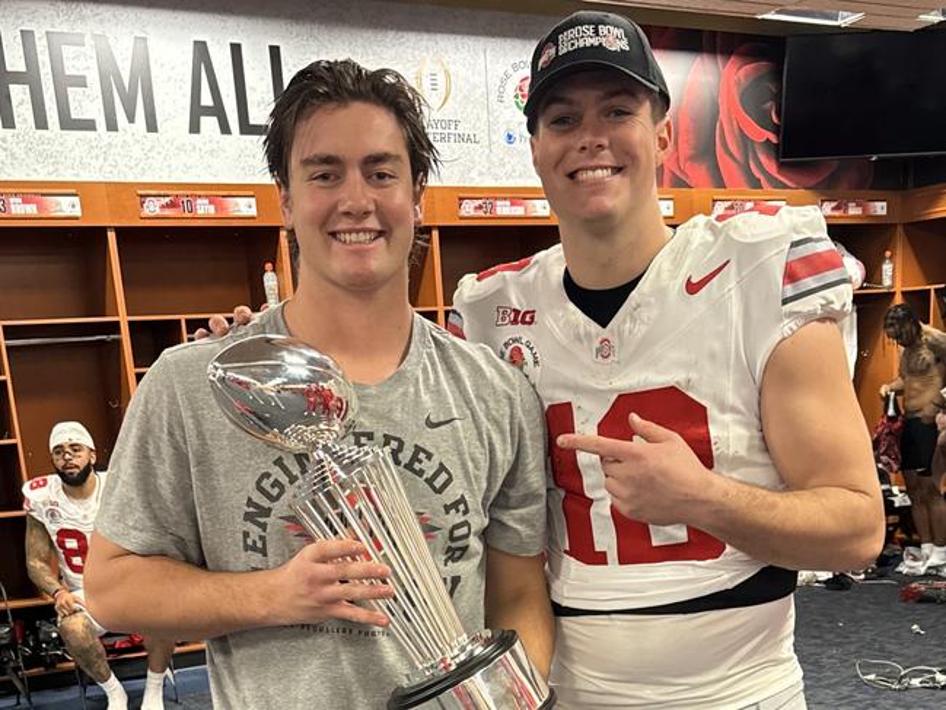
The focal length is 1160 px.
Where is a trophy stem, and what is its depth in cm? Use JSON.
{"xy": [387, 541], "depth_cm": 132.7}
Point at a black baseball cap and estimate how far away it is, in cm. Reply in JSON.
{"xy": [592, 53], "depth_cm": 164.1}
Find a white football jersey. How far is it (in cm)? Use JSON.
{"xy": [662, 382], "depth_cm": 164.9}
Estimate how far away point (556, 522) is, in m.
1.75
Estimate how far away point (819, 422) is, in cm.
156.3
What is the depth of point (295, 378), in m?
1.34
